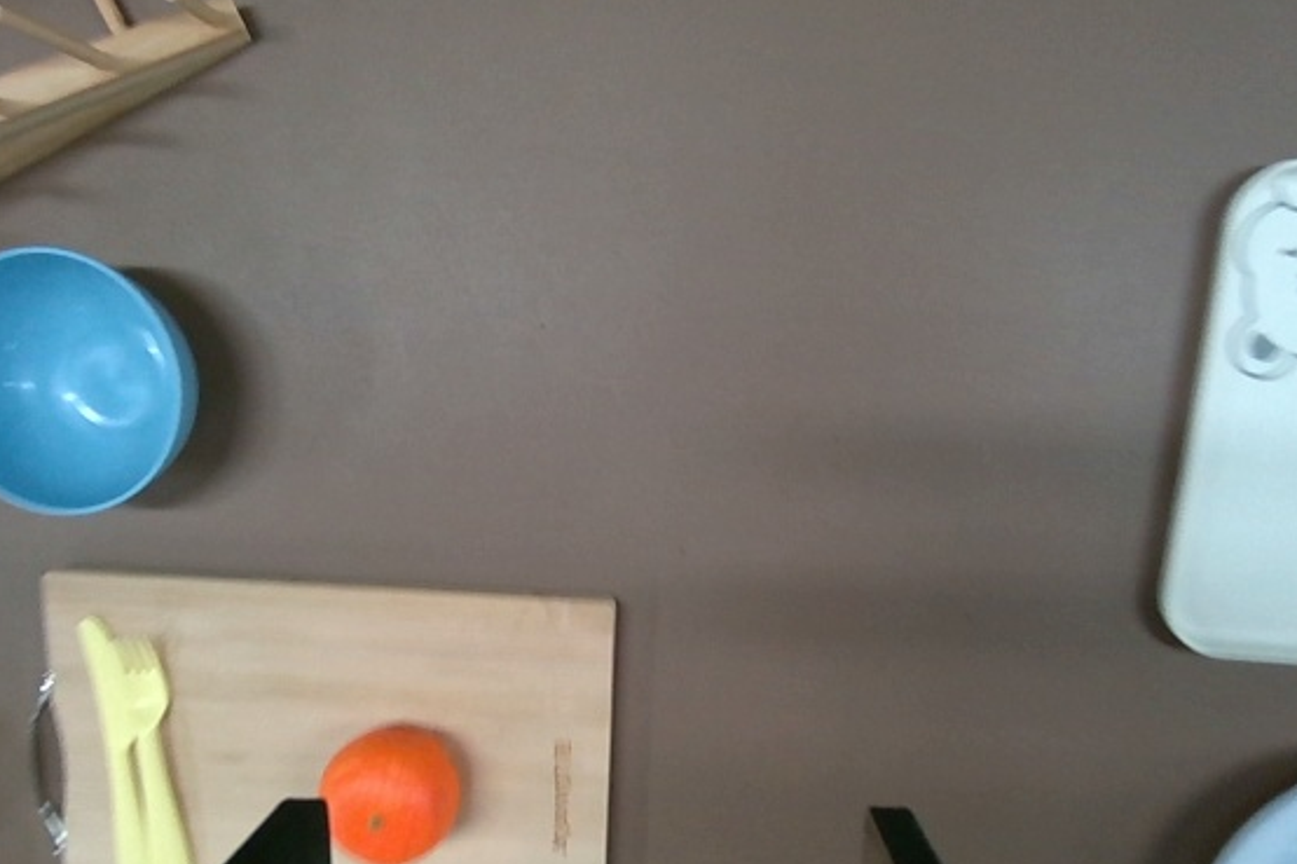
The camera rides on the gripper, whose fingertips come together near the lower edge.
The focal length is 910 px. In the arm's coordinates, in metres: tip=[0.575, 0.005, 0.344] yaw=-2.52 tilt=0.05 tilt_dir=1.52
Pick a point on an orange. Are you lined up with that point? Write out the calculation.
Orange: pixel (394, 794)
Going straight down, the gripper lands at: (658, 543)
Error right in the picture ≈ -0.139 m
Error up in the picture ≈ -0.122 m
Picture right, in the arm's axes = (cos(yaw), sin(yaw)) = (cos(-2.52), sin(-2.52)) = (-0.813, -0.582)
Picture up, in the arm's axes = (-sin(yaw), cos(yaw)) = (0.582, -0.813)
Move = error right × picture right + error up × picture up = -0.139 × (-0.813, -0.582) + (-0.122) × (0.582, -0.813) = (0.042, 0.180) m
Target = tip + move = (0.575, 0.005) + (0.042, 0.180) = (0.617, 0.185) m
Length of the move = √(0.042² + 0.180²) = 0.185 m
Lined up (within 0.02 m)? 0.185 ≥ 0.02, so no
